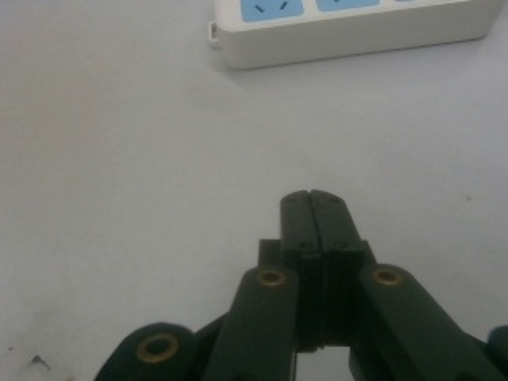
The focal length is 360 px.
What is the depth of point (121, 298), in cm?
15.4
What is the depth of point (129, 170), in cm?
18.6
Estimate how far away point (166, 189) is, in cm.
17.9
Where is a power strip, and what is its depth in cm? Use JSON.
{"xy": [267, 33], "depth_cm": 19.4}
